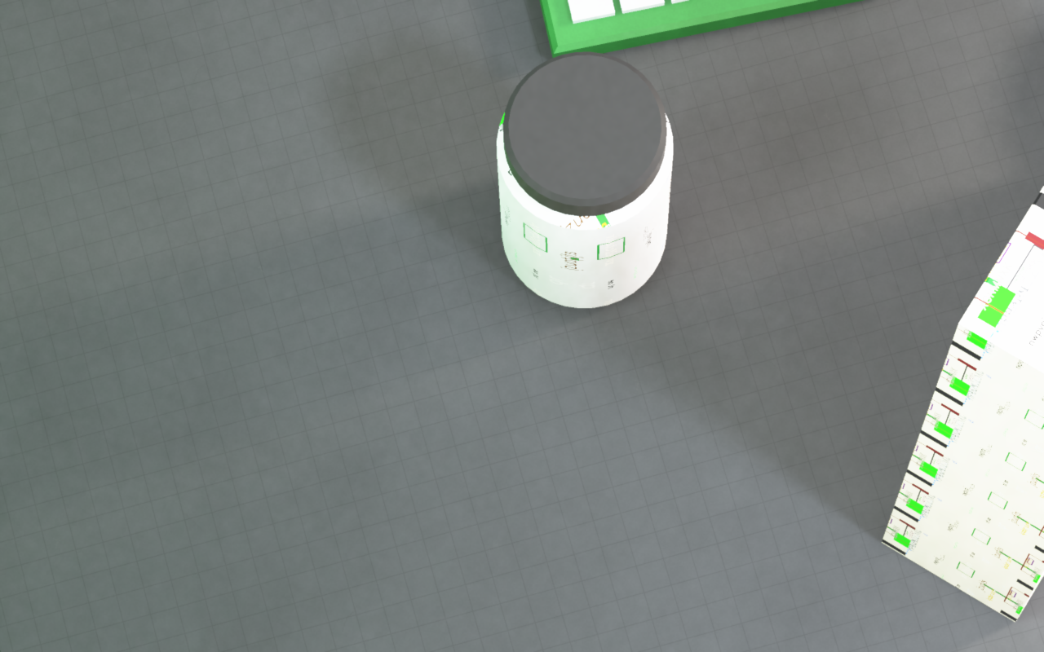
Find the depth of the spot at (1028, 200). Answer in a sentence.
The depth is 1.35 m.
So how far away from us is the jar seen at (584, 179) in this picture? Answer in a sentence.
That's 1.23 m.
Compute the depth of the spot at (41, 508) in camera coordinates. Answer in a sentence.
That's 1.32 m.
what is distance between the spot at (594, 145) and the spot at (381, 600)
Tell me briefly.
Approximately 0.19 m.
